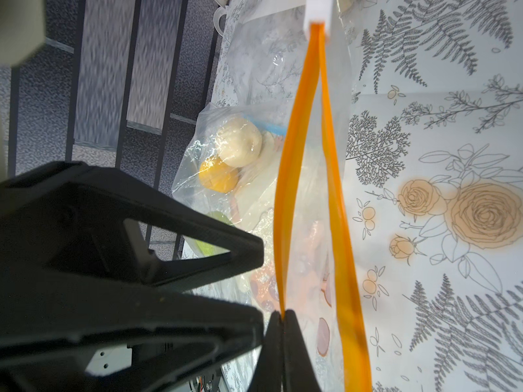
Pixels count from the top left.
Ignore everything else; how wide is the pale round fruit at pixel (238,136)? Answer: 6.9 cm
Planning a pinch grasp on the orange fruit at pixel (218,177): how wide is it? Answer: 6.0 cm
